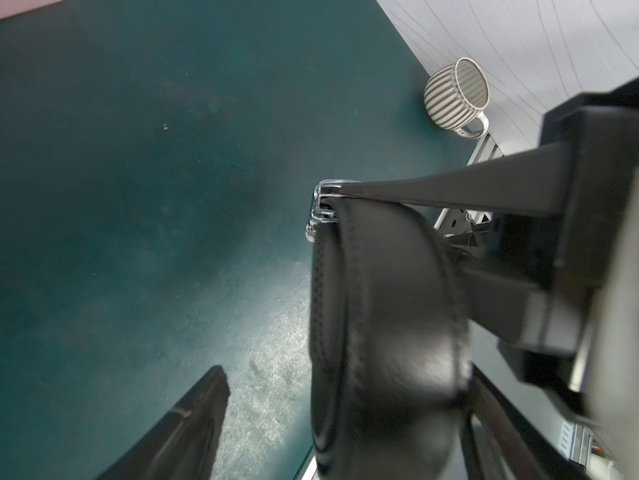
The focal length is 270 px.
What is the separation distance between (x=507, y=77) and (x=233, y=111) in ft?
1.63

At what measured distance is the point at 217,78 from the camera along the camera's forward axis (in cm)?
32.3

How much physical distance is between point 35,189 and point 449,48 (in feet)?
2.05

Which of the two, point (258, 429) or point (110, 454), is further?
point (258, 429)

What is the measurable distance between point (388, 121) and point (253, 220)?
0.907 ft

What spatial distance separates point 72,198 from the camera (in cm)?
25.2

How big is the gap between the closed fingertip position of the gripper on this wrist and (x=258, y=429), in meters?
0.25

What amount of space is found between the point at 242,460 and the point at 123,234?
24.0 centimetres

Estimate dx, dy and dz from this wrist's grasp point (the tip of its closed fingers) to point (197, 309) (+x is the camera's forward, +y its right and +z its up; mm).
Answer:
(185, -129, -17)

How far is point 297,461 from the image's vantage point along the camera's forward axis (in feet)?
0.99

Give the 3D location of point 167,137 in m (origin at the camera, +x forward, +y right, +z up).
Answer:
(0.292, -0.161, 0.103)

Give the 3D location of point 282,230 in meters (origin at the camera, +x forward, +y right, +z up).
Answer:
(0.331, -0.044, 0.011)

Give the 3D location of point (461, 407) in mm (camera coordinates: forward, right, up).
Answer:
(79, 43, -47)

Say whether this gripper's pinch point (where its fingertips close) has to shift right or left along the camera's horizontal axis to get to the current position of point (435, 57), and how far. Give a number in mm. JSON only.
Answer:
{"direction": "right", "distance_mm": 224}

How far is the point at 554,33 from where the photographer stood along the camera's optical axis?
0.40 meters

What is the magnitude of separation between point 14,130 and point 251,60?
0.788 feet

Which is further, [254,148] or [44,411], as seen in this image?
[254,148]

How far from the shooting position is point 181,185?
29.1 centimetres

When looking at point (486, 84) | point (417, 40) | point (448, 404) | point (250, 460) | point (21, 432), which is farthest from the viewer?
point (417, 40)

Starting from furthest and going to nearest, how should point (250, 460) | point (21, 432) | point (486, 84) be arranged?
point (486, 84)
point (250, 460)
point (21, 432)

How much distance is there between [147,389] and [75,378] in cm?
5.4

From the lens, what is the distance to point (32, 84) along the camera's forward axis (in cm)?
25.1

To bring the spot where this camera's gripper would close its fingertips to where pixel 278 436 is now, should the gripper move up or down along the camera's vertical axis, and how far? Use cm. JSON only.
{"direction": "down", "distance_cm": 15.0}

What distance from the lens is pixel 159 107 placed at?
0.29 metres

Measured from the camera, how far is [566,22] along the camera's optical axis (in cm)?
39.0

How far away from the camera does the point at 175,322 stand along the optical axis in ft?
0.89

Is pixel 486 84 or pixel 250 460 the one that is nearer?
pixel 250 460
